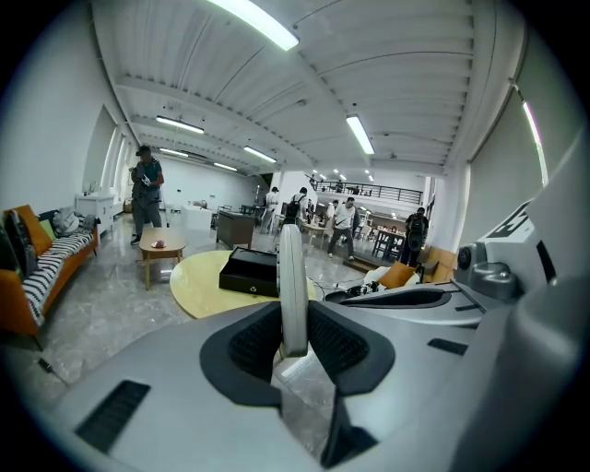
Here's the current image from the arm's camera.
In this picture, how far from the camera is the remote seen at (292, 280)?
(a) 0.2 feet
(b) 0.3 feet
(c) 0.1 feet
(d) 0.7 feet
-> b
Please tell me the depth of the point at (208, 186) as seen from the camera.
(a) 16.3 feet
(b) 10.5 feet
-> a
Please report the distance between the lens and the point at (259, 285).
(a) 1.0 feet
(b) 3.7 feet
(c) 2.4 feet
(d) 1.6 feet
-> d
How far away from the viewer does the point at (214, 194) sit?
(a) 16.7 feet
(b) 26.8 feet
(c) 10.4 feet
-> a
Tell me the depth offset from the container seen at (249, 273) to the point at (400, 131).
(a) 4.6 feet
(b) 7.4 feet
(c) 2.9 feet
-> a
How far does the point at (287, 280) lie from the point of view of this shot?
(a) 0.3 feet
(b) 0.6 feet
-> a
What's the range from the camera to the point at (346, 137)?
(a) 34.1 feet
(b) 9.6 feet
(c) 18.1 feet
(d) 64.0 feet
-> b
